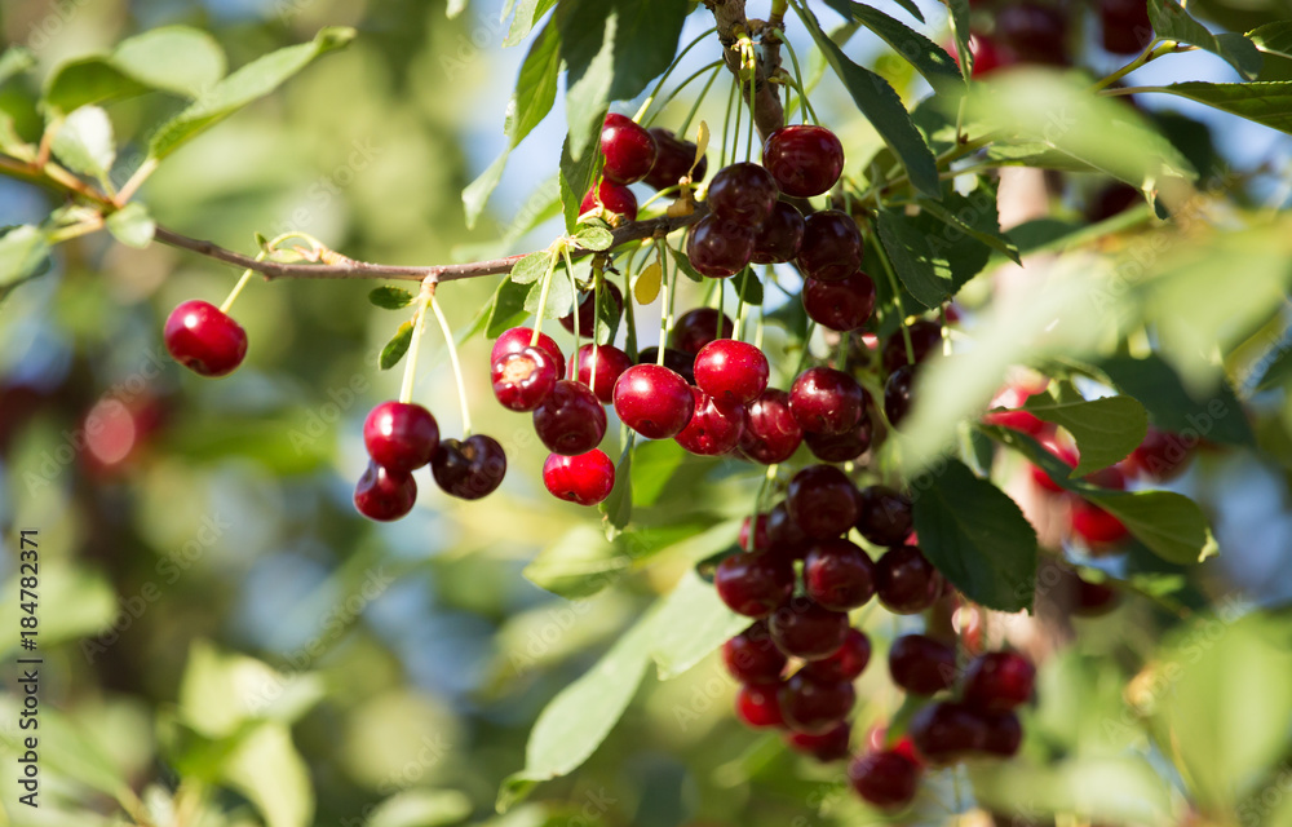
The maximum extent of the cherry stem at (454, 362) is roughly three centimetres.
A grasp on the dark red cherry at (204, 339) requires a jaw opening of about two centimetres.
